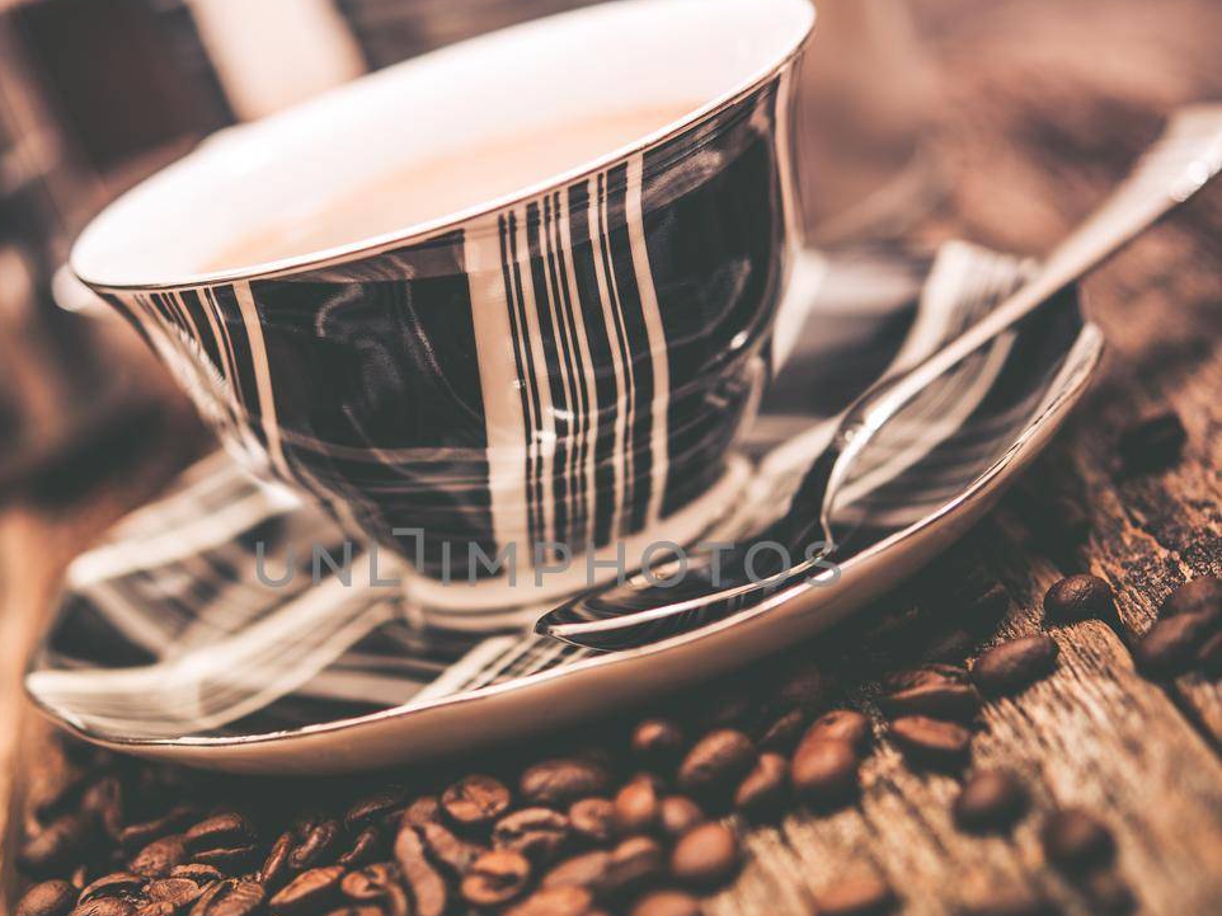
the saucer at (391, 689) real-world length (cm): 14
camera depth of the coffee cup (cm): 25
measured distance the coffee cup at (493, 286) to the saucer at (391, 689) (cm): 5
